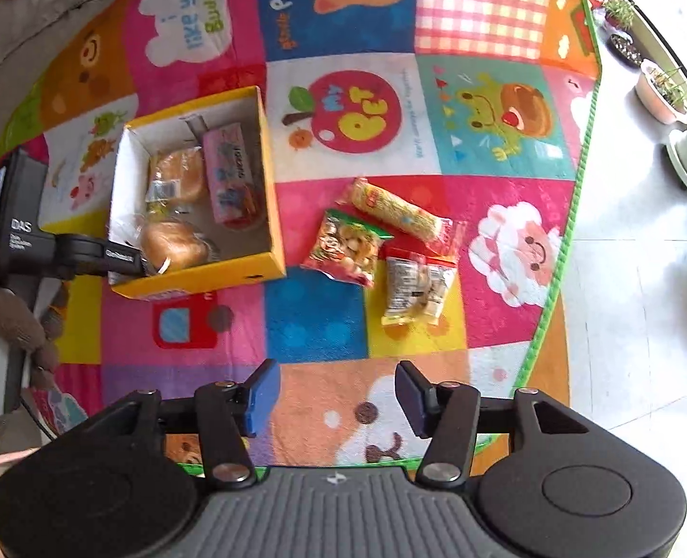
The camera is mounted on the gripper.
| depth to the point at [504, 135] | 0.390 meters |
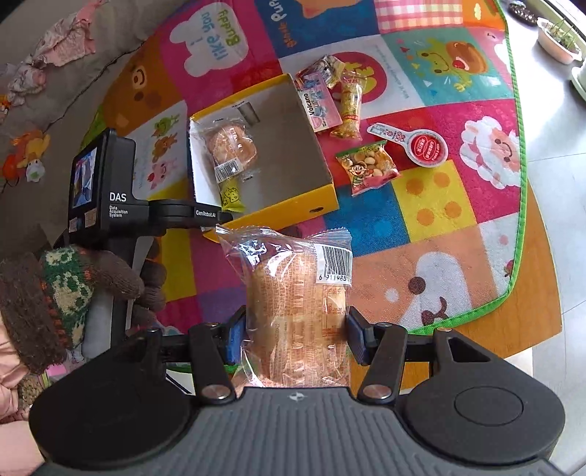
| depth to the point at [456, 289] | 0.291 meters |
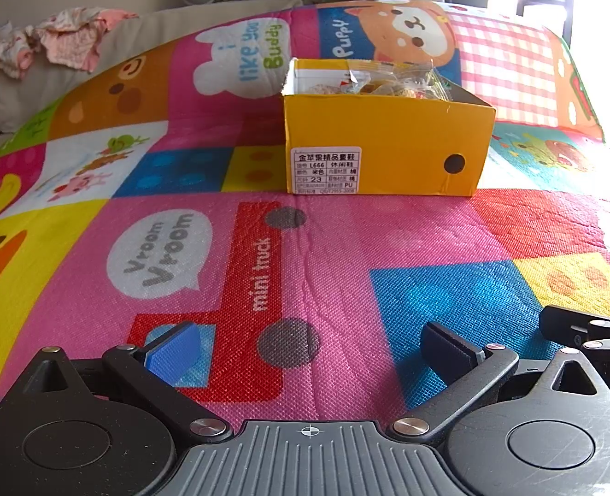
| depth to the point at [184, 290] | 0.181 meters |
